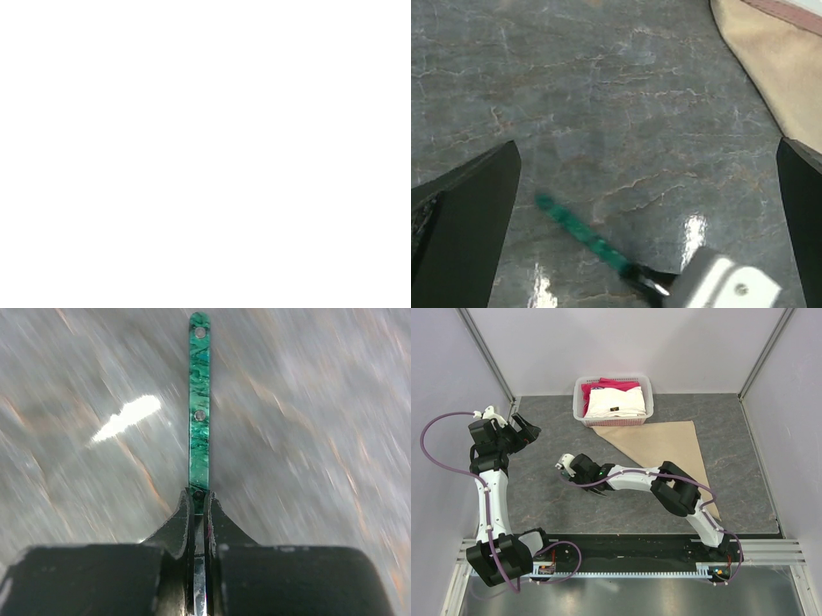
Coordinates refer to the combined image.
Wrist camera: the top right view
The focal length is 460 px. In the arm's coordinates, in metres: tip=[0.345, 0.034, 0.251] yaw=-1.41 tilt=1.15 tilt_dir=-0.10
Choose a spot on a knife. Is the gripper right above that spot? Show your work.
Knife: at (578, 232)
Where the gripper would land: (499, 173)
Error right in the picture ~ 0.068 m
Error up in the picture ~ -0.049 m
Picture right, in the arm's axes = (cos(yaw), sin(yaw)) = (cos(-1.41), sin(-1.41)) = (0.160, -0.987)
Picture up, in the arm's axes = (-sin(yaw), cos(yaw)) = (0.987, 0.160)
Move = error right * picture right + error up * picture up = 0.068 * (0.160, -0.987) + (-0.049) * (0.987, 0.160) = (-0.037, -0.075) m
New position = tip + move = (0.345, 0.034) + (-0.037, -0.075) = (0.308, -0.041) m
Distance to move = sqrt((-0.037)**2 + (-0.075)**2) = 0.084 m
Lined up (within 0.02 m)? 0.084 >= 0.02, so no
